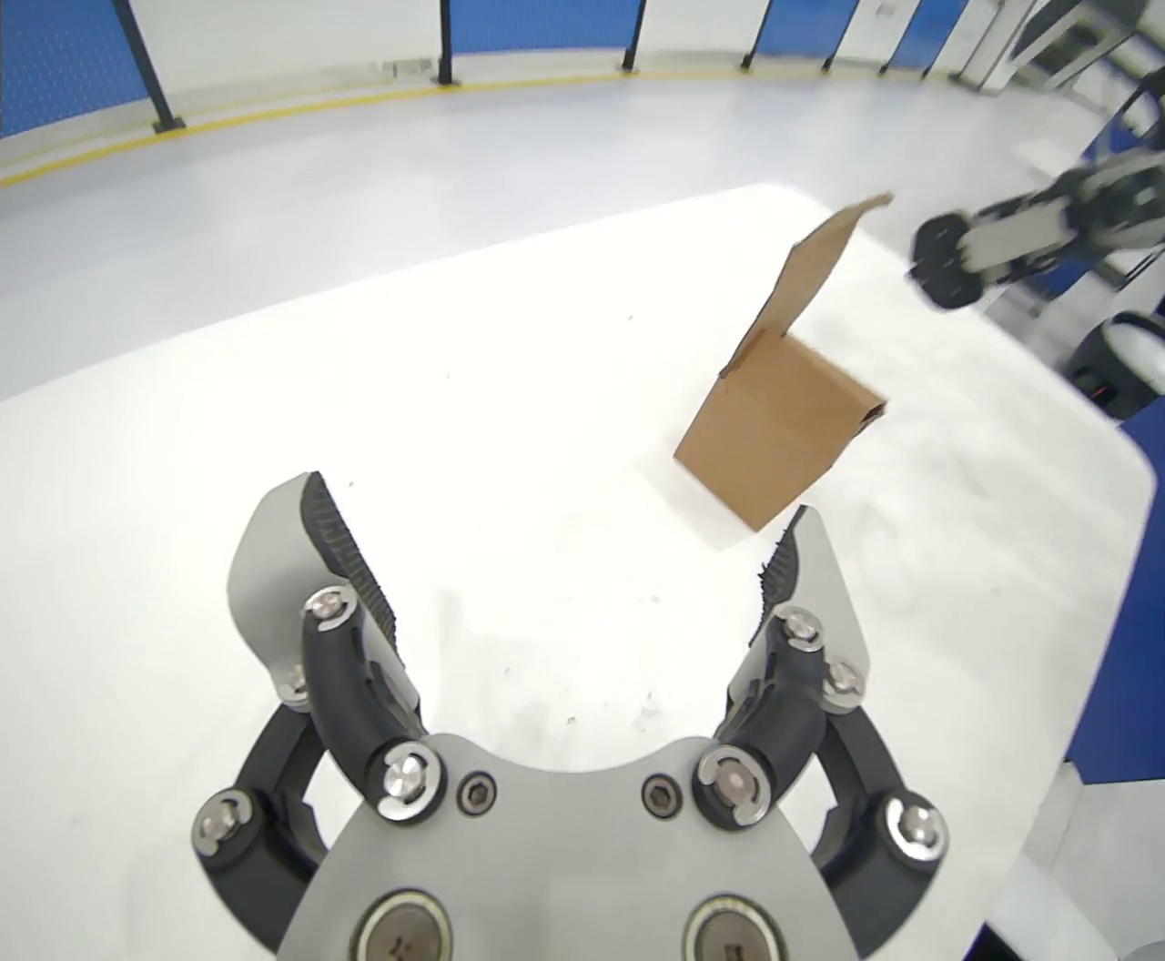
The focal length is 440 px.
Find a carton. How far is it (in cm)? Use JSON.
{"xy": [781, 436], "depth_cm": 25.0}
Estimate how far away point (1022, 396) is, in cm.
43.3
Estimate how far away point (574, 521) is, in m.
0.281
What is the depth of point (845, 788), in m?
0.074
